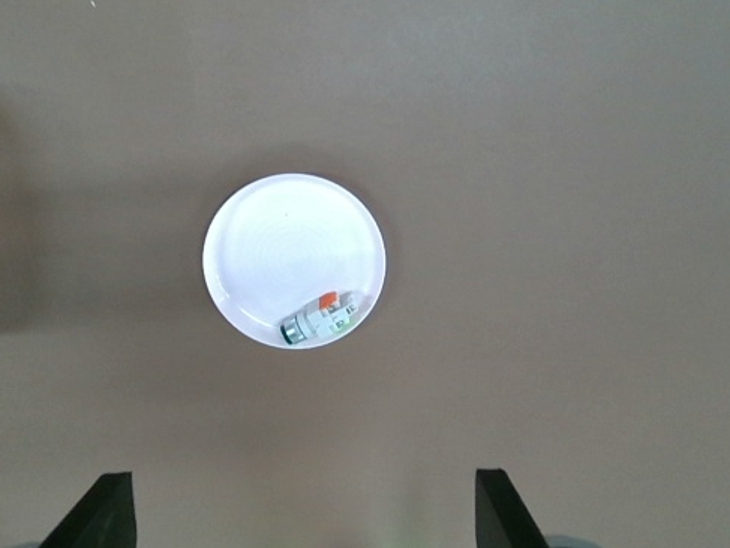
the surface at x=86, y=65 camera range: 0.53 m
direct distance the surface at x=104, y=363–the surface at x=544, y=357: 0.49 m
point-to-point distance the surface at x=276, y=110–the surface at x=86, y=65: 0.18 m
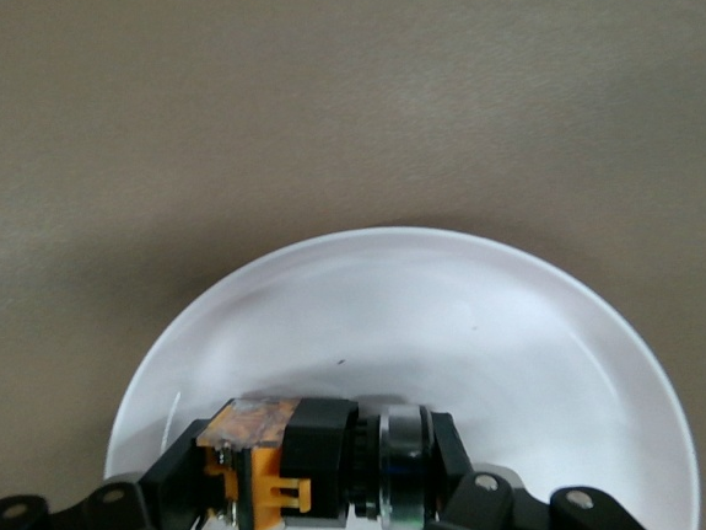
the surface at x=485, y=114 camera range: 0.15 m
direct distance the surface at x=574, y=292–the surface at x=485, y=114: 0.06 m
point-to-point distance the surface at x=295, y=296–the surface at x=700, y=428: 0.14 m
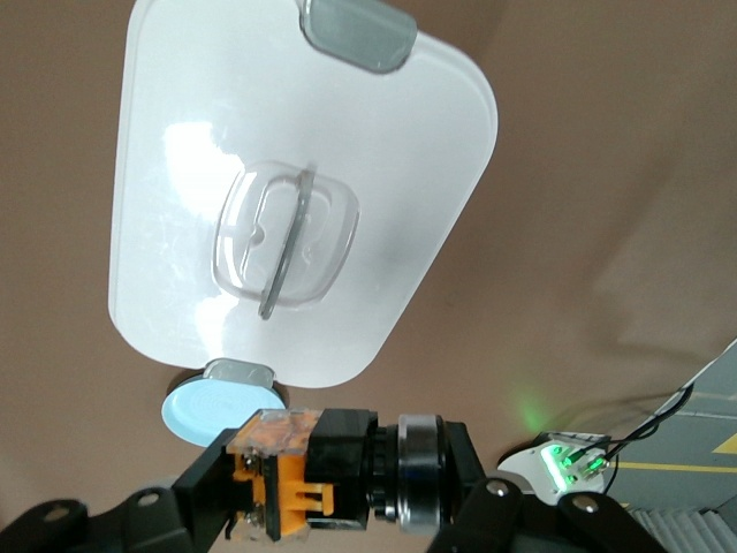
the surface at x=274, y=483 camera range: 0.12 m
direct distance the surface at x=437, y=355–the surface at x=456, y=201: 0.40 m
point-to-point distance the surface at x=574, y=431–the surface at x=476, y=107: 0.80 m
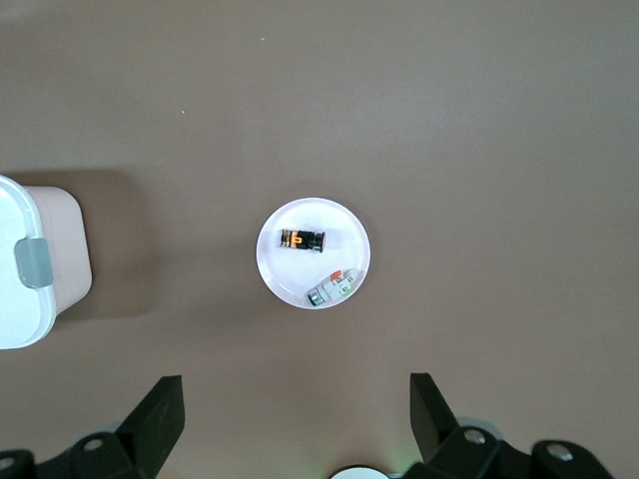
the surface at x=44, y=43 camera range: 0.60 m
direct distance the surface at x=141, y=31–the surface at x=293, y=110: 0.26 m
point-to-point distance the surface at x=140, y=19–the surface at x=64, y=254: 0.38 m
